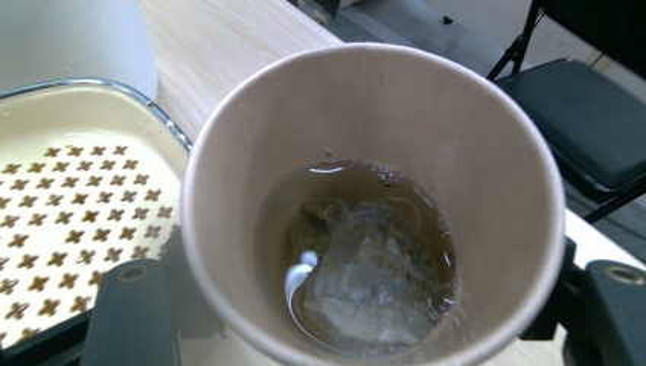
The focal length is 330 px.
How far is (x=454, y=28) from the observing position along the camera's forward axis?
72.99 inches

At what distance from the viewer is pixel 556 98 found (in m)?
0.84

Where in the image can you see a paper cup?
(374, 200)

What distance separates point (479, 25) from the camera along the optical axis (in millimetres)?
1382

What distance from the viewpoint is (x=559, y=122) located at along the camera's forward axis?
787 millimetres

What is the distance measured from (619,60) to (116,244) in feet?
2.88

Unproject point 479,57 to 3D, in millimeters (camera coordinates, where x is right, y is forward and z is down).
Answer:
(822, 1715, -660)

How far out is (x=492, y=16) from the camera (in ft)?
4.33

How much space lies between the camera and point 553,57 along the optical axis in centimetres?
117.8

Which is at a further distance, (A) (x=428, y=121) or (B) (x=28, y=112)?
(B) (x=28, y=112)

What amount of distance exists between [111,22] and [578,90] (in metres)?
1.06

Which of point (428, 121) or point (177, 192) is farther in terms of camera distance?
point (177, 192)

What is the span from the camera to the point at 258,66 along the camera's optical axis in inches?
16.03

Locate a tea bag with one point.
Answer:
(366, 267)

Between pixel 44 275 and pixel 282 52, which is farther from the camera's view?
pixel 282 52

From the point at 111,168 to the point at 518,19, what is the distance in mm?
1516

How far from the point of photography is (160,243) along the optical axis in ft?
0.51

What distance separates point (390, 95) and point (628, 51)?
778 millimetres

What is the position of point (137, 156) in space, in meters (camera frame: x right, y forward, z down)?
(-0.101, 0.182, -0.015)
